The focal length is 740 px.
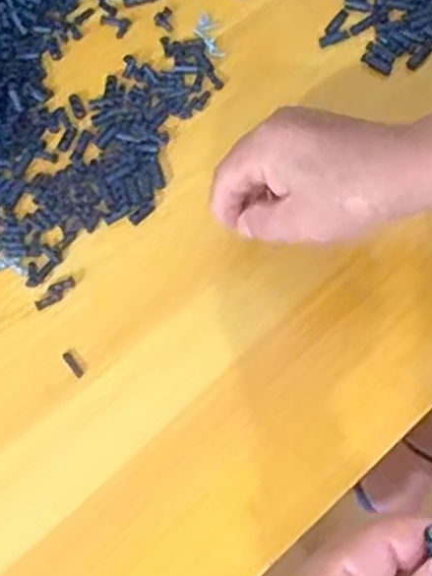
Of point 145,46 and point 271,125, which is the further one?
point 145,46

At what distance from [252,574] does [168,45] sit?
0.35 metres

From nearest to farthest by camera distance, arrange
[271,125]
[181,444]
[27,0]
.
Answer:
[271,125] < [181,444] < [27,0]

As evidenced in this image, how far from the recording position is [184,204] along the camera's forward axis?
0.48 meters

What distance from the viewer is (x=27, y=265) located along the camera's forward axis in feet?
1.60

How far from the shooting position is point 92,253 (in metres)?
0.48

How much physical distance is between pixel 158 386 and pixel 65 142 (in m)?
0.18

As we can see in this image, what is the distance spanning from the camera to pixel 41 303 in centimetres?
47.8

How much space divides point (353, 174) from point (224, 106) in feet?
0.56

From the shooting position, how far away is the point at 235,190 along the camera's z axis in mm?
416

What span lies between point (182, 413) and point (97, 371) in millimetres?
59

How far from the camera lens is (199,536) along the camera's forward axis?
0.42 metres

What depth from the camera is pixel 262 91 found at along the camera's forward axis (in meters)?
0.52

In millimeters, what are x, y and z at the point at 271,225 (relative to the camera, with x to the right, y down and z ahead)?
(31, -35, 409)

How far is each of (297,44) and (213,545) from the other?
1.109 feet

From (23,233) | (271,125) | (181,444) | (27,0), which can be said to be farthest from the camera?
(27,0)

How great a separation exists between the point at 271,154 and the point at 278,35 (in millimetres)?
182

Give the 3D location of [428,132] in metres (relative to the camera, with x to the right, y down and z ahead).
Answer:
(0.112, -0.082, 0.377)

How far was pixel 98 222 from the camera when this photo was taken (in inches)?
19.32

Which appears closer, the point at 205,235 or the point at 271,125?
the point at 271,125

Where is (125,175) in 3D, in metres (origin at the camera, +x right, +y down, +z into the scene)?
(-0.060, -0.076, 0.498)

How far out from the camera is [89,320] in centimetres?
47.1

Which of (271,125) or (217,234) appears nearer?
(271,125)
